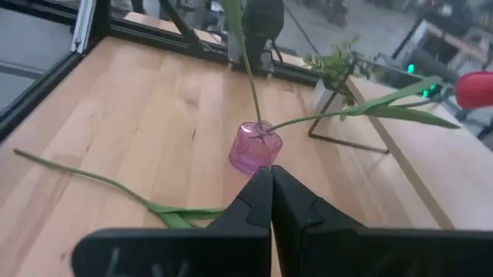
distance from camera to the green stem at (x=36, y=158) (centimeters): 30.1
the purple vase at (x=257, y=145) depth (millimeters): 356
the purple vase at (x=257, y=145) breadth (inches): 2.6
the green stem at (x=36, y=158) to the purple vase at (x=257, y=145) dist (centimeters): 27.7
